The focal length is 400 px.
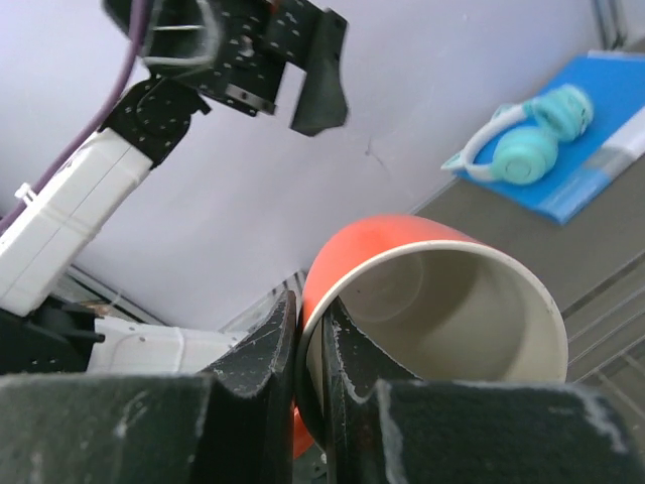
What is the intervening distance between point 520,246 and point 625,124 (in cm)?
22.8

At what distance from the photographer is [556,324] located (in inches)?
4.54

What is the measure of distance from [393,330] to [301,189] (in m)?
0.573

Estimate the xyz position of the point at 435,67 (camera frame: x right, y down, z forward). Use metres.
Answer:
(0.196, -0.308, 0.678)

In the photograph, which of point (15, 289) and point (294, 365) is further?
point (15, 289)

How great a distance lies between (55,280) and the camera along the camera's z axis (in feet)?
1.147

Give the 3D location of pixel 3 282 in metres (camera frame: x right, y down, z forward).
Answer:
(-0.267, 0.031, 0.327)

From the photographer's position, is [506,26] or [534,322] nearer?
[534,322]

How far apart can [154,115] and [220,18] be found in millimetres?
144

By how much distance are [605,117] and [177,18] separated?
612 millimetres

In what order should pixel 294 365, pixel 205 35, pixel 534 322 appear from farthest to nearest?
pixel 205 35
pixel 534 322
pixel 294 365

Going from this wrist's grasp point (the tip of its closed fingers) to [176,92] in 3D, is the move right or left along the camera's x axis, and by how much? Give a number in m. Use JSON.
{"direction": "left", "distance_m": 0.121}

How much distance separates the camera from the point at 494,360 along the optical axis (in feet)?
0.491

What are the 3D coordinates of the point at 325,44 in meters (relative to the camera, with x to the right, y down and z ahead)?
(0.002, -0.158, 0.311)

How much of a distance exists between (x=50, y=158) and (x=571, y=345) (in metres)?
0.763

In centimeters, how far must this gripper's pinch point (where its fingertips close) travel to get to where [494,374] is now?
7.4

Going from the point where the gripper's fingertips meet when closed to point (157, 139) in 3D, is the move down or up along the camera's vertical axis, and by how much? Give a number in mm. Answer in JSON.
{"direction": "up", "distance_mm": 114}

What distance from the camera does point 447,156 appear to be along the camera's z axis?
77.6 cm

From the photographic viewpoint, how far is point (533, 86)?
0.738 meters

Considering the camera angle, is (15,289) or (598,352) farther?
(598,352)

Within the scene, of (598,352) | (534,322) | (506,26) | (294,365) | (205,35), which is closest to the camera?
(294,365)

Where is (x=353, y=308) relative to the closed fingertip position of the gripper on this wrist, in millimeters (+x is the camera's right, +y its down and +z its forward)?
(19, 10, 43)

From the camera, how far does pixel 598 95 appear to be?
2.025 ft

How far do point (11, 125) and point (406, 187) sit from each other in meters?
0.665

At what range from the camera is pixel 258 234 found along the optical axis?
0.768m

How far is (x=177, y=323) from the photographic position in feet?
2.732

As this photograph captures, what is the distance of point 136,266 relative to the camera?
74.2cm
